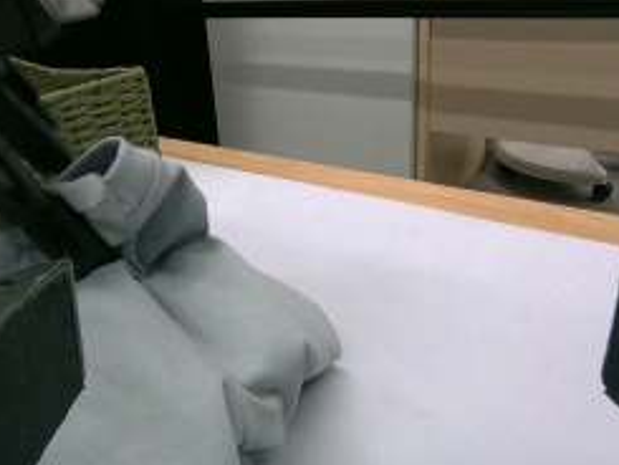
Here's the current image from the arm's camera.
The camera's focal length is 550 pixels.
Question: How far are point 546,54 and point 246,413 from each other (cm)? Format: JSON
Answer: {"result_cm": 136}

Question: Is distance camera to point 160,188 smaller than 36cm? Format: JSON
Answer: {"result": true}

Question: Report the point-to-point distance between point 160,188 and point 557,448. Answer in cm. Format: JSON
Answer: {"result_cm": 22}

Question: How much more depth does point 546,54 have than point 557,448 (cm)? Format: JSON
Answer: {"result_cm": 108}

Question: Point 246,413 is less than 10cm from camera, true? Format: JSON
Answer: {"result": false}

Question: camera distance: point 173,367 less than point 453,92? Format: JSON
Answer: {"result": true}

Question: what is distance of point 504,253 to the camera
Answer in cm. Format: JSON
Answer: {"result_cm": 40}

